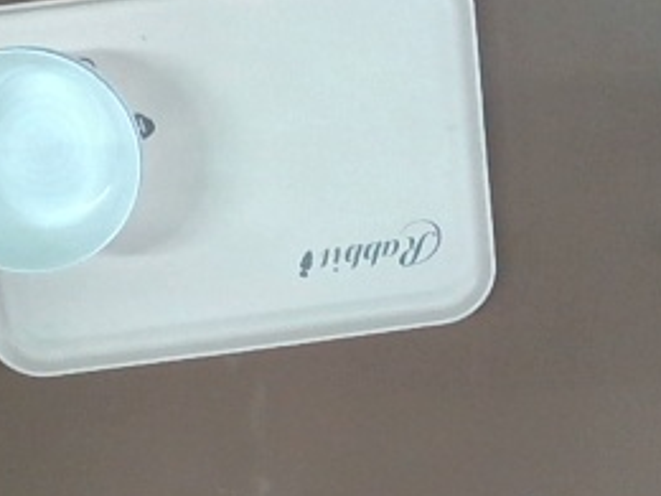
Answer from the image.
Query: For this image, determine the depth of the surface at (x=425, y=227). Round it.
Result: ~59 cm
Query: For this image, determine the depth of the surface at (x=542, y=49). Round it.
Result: ~57 cm
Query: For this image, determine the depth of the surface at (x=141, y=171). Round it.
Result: ~57 cm
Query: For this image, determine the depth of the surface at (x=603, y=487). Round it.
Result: ~66 cm
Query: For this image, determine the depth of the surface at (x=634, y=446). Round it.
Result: ~65 cm
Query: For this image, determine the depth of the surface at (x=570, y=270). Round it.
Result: ~61 cm
